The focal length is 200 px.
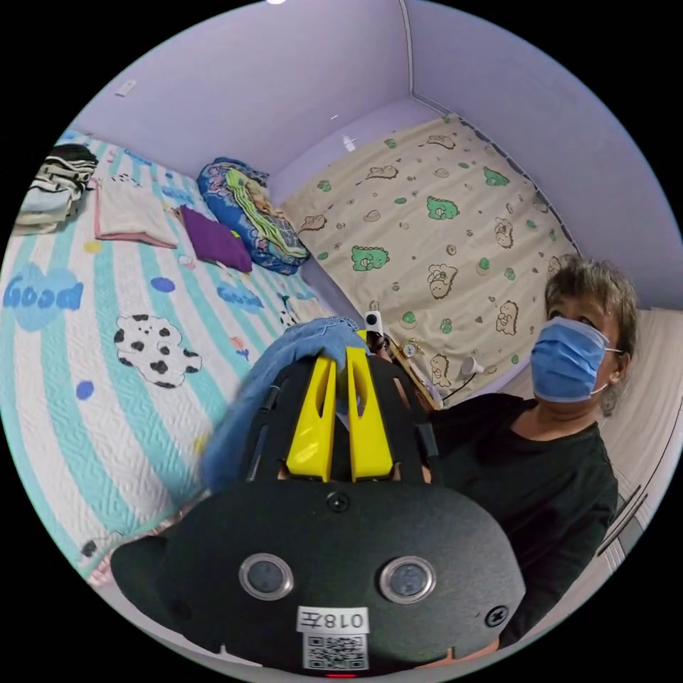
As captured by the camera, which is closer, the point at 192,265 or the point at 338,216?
the point at 192,265

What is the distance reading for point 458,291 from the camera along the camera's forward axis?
1484 millimetres

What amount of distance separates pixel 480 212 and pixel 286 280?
1.846 m

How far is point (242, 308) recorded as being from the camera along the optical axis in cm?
82.1

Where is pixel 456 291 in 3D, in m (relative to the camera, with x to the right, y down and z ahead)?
(0.947, -0.473, 1.487)

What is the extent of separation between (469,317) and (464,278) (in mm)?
336

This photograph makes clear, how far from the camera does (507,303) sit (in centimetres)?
141.0

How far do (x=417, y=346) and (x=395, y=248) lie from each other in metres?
0.829

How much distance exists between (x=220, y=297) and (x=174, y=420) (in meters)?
0.570

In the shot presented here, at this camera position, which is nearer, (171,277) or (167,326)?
(167,326)

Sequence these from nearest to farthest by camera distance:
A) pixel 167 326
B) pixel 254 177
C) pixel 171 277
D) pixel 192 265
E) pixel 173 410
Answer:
pixel 173 410
pixel 167 326
pixel 171 277
pixel 192 265
pixel 254 177

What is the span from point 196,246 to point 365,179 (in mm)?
1568

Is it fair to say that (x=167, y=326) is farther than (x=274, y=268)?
No

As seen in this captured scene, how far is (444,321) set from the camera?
1.568 meters

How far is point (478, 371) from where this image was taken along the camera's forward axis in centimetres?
149.5

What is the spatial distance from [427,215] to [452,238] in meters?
0.286

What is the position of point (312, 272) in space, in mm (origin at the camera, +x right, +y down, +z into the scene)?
(-288, -697, 1778)

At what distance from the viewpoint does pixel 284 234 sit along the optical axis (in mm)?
1386

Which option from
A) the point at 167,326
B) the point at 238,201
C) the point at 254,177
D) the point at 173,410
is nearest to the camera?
the point at 173,410

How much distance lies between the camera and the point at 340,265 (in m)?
1.564

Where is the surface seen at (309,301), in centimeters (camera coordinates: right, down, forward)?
(-26.5, -36.4, 153.3)

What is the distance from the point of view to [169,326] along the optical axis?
1.388 ft

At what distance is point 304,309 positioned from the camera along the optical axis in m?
1.340
